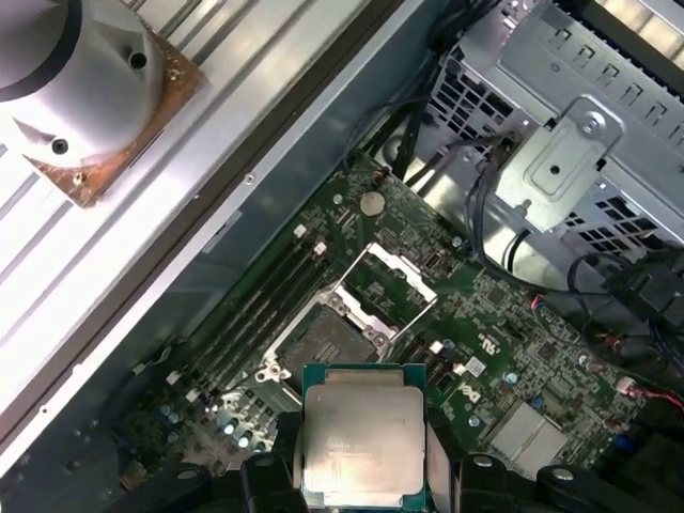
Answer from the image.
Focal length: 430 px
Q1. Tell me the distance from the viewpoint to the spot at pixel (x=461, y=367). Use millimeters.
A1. 310 millimeters

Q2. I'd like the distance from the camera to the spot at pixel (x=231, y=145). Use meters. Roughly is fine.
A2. 0.37 meters

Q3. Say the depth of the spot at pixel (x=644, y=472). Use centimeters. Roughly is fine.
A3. 28 centimeters

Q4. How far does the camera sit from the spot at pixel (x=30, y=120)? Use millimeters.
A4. 303 millimeters

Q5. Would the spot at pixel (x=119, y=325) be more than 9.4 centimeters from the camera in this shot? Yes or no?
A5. yes

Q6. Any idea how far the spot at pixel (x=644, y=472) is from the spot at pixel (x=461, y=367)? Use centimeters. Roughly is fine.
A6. 14 centimeters

